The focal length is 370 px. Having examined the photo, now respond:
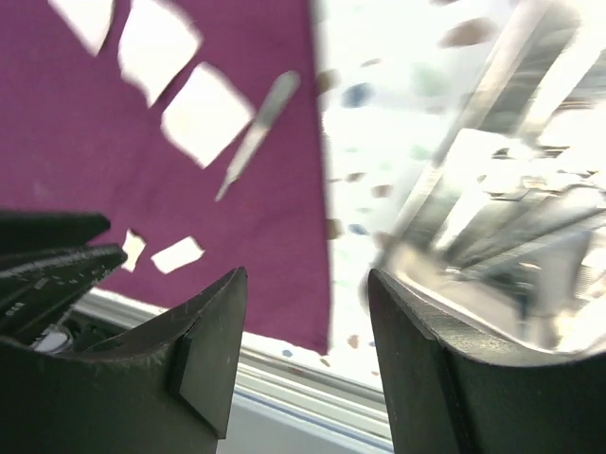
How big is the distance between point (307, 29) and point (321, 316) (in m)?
0.226

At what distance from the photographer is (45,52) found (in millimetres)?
295

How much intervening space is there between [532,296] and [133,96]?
1.049 feet

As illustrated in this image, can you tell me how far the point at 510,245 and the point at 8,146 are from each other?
1.565 ft

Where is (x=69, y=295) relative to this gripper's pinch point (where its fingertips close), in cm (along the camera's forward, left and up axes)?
(3.3, 11.8, -1.3)

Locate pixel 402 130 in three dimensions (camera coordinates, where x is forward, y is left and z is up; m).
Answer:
(0.223, -0.055, 0.062)

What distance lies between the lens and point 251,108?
25.0 cm

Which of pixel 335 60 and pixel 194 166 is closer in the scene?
pixel 335 60

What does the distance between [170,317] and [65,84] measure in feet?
1.006

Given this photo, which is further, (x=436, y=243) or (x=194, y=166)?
(x=194, y=166)

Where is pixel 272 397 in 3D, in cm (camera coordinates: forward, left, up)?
(44.7, 4.6, -19.9)

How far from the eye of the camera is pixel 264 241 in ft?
1.021

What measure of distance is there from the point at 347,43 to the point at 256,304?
24.2 cm

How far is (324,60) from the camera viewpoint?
219 mm

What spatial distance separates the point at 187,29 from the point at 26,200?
1.072 feet

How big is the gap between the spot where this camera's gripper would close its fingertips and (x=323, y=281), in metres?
0.163

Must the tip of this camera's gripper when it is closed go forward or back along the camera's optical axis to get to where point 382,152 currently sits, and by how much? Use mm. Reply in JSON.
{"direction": "forward", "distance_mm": 86}

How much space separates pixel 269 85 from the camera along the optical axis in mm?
237

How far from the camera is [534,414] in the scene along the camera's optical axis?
46 mm

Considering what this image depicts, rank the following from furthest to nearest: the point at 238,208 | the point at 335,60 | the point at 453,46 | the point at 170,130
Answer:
1. the point at 238,208
2. the point at 170,130
3. the point at 335,60
4. the point at 453,46

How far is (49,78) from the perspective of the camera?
0.310 metres

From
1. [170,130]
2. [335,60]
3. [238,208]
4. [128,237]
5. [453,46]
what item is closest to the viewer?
[453,46]

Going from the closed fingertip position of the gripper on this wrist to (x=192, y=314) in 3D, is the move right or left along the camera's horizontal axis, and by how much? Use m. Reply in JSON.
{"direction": "left", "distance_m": 0.029}

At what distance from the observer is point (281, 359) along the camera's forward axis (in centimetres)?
40.1

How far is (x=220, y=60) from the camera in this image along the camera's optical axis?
24.0 centimetres

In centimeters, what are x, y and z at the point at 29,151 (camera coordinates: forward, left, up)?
(37.4, 28.6, 8.3)

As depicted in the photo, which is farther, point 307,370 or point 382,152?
point 307,370
